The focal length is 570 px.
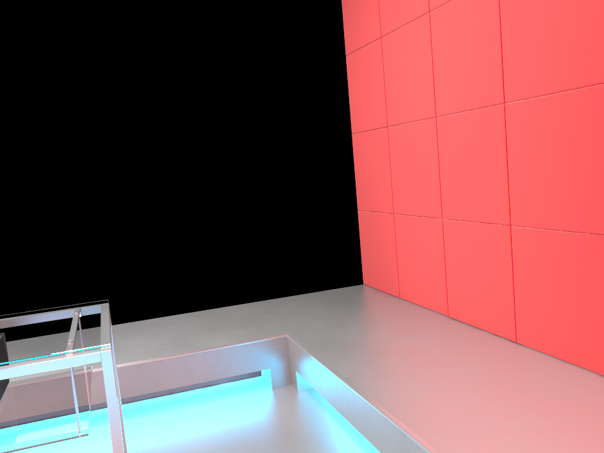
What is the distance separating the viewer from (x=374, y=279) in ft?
12.0

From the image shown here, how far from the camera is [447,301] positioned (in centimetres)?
287

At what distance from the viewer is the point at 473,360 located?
7.39 ft

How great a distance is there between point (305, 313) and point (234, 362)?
23.7 inches

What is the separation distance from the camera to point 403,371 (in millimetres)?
2201

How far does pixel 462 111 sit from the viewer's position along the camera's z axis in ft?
8.45

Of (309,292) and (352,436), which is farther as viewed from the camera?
(309,292)

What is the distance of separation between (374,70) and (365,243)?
109 centimetres

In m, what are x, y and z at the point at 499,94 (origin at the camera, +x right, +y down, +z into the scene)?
(0.81, -0.54, 2.33)

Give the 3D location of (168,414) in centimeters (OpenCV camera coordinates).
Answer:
(-61, 86, 259)

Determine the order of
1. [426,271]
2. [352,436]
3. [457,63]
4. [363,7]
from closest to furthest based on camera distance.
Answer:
[352,436] < [457,63] < [426,271] < [363,7]

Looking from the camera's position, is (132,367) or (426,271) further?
(426,271)

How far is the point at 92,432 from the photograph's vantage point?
2473 mm

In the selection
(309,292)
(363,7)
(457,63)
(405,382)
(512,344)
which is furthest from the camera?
(309,292)

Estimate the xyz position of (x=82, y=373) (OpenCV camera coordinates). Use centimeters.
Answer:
(-69, 47, 179)

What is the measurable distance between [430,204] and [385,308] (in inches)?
25.3

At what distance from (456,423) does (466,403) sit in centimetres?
15

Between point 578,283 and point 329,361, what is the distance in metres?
1.00

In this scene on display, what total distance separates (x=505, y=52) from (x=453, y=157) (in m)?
0.56

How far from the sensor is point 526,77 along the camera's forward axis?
2171 mm

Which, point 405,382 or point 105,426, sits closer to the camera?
point 405,382

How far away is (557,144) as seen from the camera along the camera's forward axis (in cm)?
207

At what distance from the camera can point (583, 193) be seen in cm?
198
